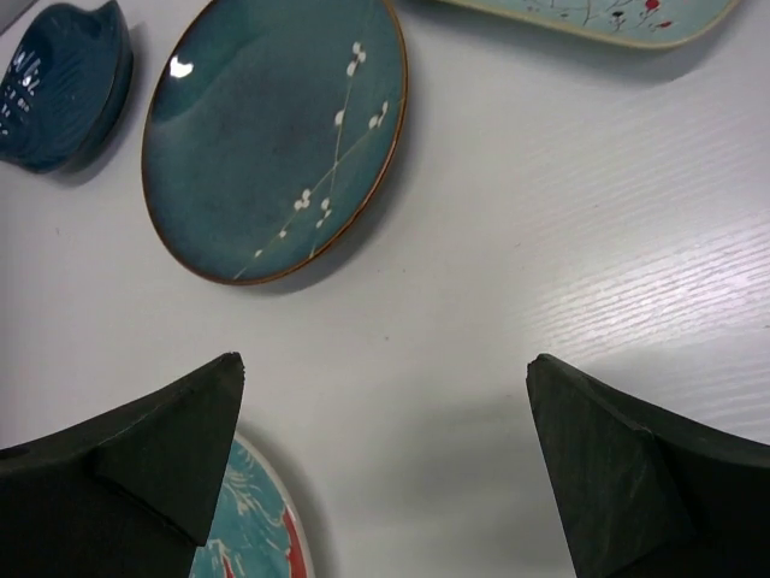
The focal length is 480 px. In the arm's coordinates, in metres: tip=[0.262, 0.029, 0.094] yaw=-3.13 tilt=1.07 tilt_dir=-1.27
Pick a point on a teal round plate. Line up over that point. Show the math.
Teal round plate: pixel (279, 105)
Going straight down, the gripper lands at: (483, 363)
Offset right in the image ~ -0.132 m
Offset up in the image ~ 0.173 m
Image right, in the arm's axes = (cos(yaw), sin(yaw)) = (cos(-3.13), sin(-3.13)) = (-1.000, -0.012)
Image up, in the arm's axes = (-sin(yaw), cos(yaw)) = (0.012, -1.000)
Move = offset right * image right + offset up * image up = -0.132 * (-1.000, -0.012) + 0.173 * (0.012, -1.000) = (0.134, -0.171) m
New position = tip + move = (0.262, 0.029) + (0.134, -0.171) = (0.396, -0.142) m
Length of the move = sqrt(0.134**2 + (-0.171)**2) = 0.217 m
Lined up already (within 0.02 m)? 0.217 >= 0.02, so no
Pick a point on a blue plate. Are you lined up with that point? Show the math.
Blue plate: pixel (65, 84)
Going straight down, the gripper lands at: (483, 363)
Offset right in the image ~ -0.360 m
Offset up in the image ~ 0.244 m
Image right, in the arm's axes = (cos(yaw), sin(yaw)) = (cos(-3.13), sin(-3.13)) = (-1.000, -0.012)
Image up, in the arm's axes = (-sin(yaw), cos(yaw)) = (0.012, -1.000)
Move = offset right * image right + offset up * image up = -0.360 * (-1.000, -0.012) + 0.244 * (0.012, -1.000) = (0.363, -0.240) m
New position = tip + move = (0.262, 0.029) + (0.363, -0.240) = (0.625, -0.211) m
Length of the move = sqrt(0.363**2 + (-0.240)**2) = 0.435 m
Lined up (within 0.02 m)? 0.435 >= 0.02, so no
